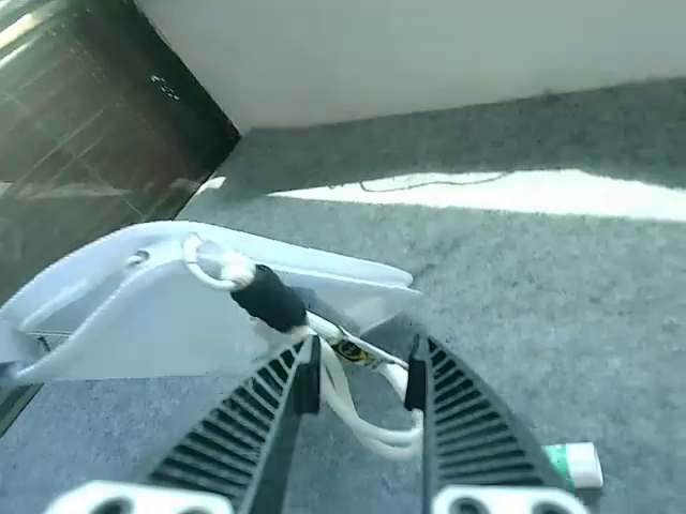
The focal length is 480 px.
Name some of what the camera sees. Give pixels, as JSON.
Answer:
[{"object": "white cord", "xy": [370, 434]}]

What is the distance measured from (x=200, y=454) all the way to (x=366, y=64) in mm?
507

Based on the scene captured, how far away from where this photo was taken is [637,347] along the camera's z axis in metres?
0.263

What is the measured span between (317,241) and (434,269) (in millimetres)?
148

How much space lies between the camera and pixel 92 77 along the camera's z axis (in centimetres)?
61.3

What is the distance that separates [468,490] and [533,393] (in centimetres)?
22.0

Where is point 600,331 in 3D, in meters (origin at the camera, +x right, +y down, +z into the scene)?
(0.141, 0.043, 0.279)

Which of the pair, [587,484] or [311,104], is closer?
[587,484]

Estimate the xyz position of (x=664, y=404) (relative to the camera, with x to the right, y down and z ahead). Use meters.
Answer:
(0.152, 0.072, 0.238)

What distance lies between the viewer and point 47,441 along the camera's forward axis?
0.497 meters

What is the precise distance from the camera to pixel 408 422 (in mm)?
304

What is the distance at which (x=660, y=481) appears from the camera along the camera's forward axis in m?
0.219

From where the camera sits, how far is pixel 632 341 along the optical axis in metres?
0.266

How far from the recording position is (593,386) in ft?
0.857

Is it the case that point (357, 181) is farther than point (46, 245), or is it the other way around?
point (46, 245)

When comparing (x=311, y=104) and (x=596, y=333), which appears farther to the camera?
(x=311, y=104)

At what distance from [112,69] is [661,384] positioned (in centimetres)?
67.8

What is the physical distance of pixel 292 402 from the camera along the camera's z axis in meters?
0.108
